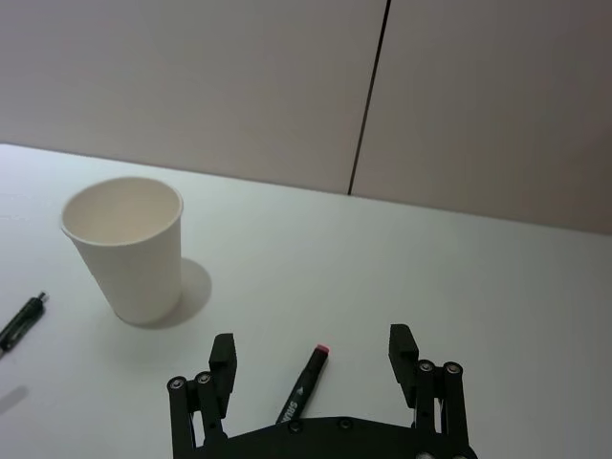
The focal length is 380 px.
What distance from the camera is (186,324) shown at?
37.5 centimetres

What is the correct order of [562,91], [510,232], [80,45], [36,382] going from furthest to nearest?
[510,232]
[80,45]
[562,91]
[36,382]

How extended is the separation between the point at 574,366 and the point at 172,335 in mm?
405

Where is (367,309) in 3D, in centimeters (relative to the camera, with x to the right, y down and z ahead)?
(7.0, 8.7, 41.2)

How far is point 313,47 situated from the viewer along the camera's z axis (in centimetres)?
40.3

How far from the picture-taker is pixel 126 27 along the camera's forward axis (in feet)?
1.394

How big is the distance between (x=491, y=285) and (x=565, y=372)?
116mm

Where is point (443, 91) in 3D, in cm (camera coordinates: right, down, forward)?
(15.0, -14.9, 40.4)

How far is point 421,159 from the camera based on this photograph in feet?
1.491

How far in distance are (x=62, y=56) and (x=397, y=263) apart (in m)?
0.485

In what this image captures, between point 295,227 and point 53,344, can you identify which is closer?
point 53,344

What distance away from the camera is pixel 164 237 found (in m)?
0.298

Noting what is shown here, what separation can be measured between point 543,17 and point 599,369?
351mm

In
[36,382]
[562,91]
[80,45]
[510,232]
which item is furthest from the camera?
[510,232]

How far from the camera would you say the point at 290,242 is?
0.470 m

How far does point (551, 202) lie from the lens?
0.454m

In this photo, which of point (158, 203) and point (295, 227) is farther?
point (295, 227)

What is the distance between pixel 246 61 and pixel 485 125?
0.277 m

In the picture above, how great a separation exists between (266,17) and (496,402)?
44.4cm

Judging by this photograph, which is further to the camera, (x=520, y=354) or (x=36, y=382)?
(x=520, y=354)

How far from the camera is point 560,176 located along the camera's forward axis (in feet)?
1.418

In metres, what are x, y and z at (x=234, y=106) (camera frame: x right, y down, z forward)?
(-0.084, -0.151, 0.459)

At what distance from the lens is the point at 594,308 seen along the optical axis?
44.0 cm
